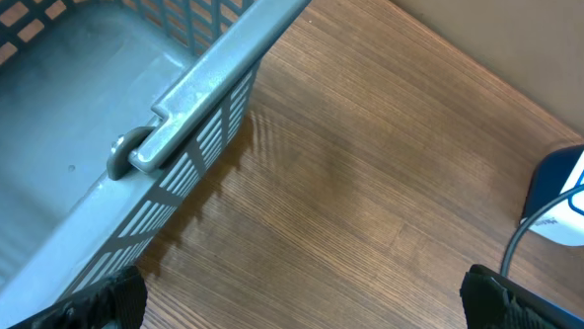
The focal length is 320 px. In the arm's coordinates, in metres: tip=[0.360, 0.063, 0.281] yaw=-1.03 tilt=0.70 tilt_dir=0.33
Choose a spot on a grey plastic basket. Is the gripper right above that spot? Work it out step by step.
Grey plastic basket: pixel (106, 58)
Where the gripper would land: (259, 253)
Error right in the picture ≈ -0.185 m
Error up in the picture ≈ 0.214 m
Picture right, in the arm's axes = (cos(yaw), sin(yaw)) = (cos(-1.03), sin(-1.03)) = (0.515, -0.857)
Picture up, in the arm's axes = (-sin(yaw), cos(yaw)) = (0.857, 0.515)
Move = error right × picture right + error up × picture up = -0.185 × (0.515, -0.857) + 0.214 × (0.857, 0.515) = (0.088, 0.269) m
New position = tip + move = (0.360, 0.063) + (0.088, 0.269) = (0.448, 0.332) m
Length of the move = √(0.088² + 0.269²) = 0.283 m
Lined up (within 0.02 m)? 0.283 ≥ 0.02, so no
